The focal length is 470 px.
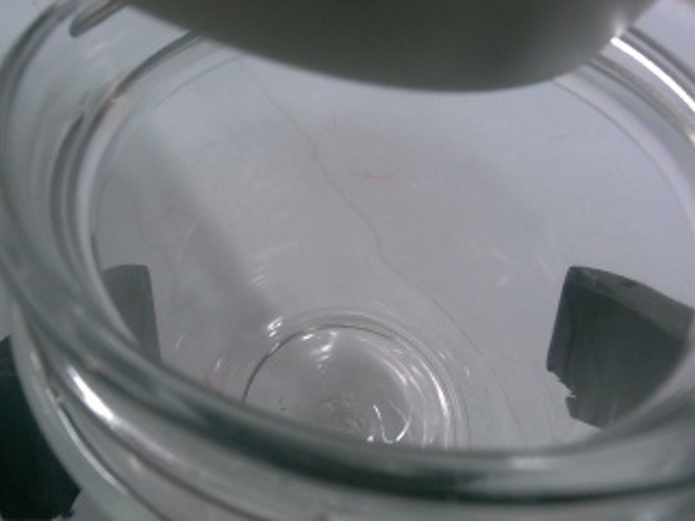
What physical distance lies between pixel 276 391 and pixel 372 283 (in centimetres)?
6.2

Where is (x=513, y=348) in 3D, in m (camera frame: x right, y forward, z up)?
(0.065, 0.192, -0.035)

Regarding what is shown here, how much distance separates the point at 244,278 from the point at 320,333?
41 millimetres

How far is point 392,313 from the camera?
196 millimetres

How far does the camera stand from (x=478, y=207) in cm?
23.1

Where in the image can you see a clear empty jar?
(339, 380)

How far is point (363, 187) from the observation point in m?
0.231

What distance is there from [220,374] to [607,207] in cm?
19.7

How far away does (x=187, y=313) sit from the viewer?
0.188 metres

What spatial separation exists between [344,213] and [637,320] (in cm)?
15.5

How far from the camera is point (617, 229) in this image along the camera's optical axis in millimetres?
230

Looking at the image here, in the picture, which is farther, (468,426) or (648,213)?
(648,213)

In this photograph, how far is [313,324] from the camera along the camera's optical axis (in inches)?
7.49

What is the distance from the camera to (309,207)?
0.729 ft

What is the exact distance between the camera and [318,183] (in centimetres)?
23.0

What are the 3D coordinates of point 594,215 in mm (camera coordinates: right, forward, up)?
(117, 234, 21)
